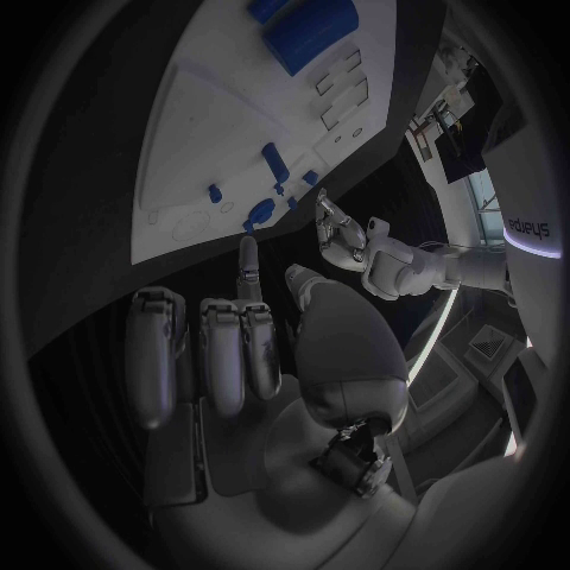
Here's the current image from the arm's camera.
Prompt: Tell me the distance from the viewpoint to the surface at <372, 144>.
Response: 33.0 cm.

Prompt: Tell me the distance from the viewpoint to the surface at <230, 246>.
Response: 41.8 cm.

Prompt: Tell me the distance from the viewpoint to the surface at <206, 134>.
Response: 9.9 cm.

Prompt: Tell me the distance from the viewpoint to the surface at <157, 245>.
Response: 19.0 cm.

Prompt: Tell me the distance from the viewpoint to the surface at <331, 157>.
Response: 27.9 cm.

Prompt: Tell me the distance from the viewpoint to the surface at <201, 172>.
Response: 13.0 cm.

